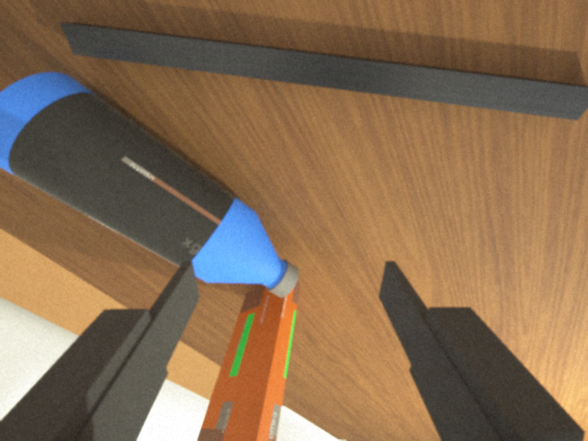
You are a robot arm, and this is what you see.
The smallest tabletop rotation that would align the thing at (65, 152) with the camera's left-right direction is 41 deg.
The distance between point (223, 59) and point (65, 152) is 9.7 centimeters.
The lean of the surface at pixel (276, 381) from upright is 0 deg.
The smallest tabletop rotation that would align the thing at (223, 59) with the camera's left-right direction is 5 deg.
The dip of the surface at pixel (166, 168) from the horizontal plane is 83 deg.
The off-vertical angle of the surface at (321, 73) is 90 deg.
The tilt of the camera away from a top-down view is 41 deg.
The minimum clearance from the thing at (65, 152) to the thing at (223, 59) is 1.2 centimeters.
